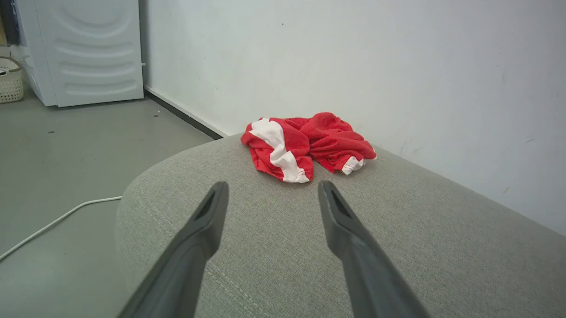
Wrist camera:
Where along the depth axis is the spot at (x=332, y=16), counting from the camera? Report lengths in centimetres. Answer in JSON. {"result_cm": 71.0}
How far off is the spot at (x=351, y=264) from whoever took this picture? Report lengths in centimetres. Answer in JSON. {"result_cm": 7.0}
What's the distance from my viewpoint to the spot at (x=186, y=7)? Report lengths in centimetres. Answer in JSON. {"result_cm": 109.3}
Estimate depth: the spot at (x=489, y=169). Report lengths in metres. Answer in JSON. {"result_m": 0.573}
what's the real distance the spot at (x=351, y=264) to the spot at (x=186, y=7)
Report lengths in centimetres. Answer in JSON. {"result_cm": 136.0}
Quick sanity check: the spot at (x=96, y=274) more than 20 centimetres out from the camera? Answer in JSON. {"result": true}
